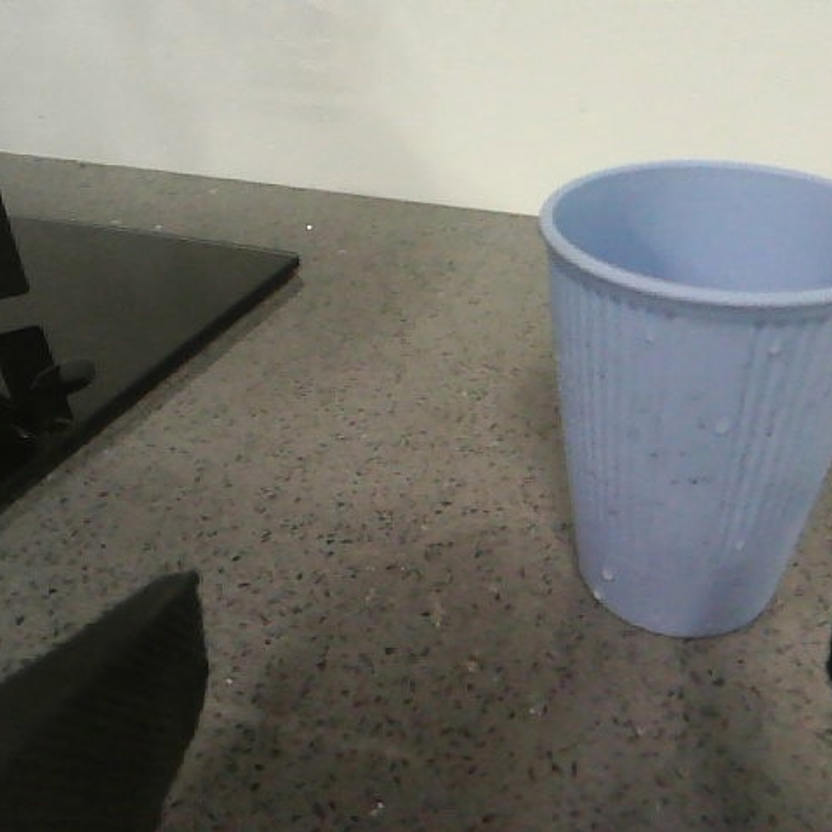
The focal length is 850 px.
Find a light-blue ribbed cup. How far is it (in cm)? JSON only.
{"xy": [730, 313], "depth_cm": 15.1}
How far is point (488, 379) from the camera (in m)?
0.334
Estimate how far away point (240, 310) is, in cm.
37.2
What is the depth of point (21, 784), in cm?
7.4
